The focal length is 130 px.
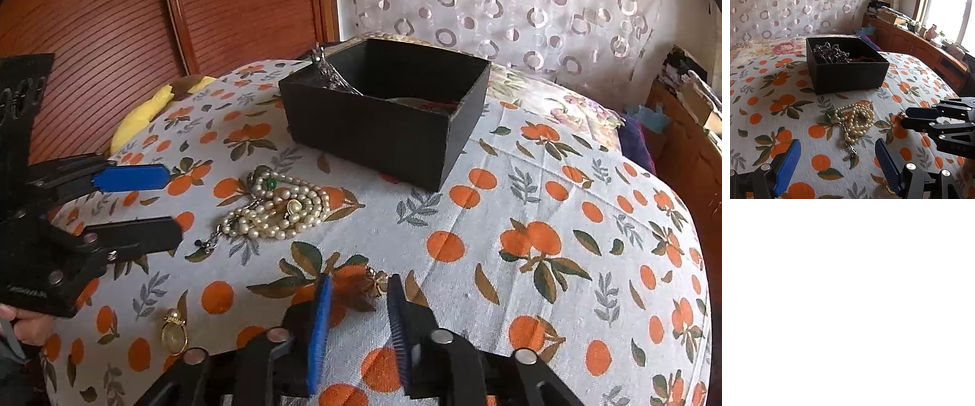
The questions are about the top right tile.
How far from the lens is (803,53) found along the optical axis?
0.308 m

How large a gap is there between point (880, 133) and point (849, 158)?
0.058m

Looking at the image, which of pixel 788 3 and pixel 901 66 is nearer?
pixel 901 66

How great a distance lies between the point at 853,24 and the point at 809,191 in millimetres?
2337

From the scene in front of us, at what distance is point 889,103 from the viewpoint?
0.228 metres

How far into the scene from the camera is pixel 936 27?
3.898 feet

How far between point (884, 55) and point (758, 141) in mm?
393

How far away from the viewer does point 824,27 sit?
6.054 ft

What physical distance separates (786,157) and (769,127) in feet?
0.302

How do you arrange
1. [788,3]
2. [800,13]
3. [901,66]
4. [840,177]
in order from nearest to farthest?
[840,177]
[901,66]
[788,3]
[800,13]

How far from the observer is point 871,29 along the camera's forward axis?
1.748 metres

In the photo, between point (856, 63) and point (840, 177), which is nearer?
point (840, 177)

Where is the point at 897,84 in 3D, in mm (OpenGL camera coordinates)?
(102, 34, -280)

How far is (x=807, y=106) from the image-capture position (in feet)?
0.607

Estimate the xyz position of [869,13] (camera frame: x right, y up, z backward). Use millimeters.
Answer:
(335, 1479, -1884)

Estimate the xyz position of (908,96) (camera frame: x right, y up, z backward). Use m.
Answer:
(0.117, 0.008, -0.256)

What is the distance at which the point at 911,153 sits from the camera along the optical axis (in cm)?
15.9

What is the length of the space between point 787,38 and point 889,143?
135.1cm

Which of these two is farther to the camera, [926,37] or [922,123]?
[926,37]

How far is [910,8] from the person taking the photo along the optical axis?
1.527 metres

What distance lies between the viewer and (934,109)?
172 mm

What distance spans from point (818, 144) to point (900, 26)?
184.0 cm

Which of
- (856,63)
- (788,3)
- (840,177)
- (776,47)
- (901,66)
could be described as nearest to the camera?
(840,177)
